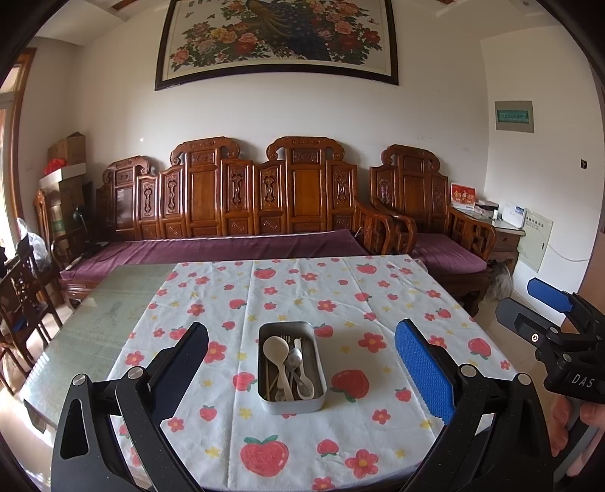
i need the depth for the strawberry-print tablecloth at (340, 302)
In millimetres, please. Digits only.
678

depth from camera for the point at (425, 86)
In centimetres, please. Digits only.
127.2

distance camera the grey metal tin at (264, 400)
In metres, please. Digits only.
0.332

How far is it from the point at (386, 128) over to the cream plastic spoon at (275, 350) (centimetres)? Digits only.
163.3

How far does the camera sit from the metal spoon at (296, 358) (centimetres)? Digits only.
45.4

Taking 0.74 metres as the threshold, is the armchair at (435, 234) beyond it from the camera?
yep

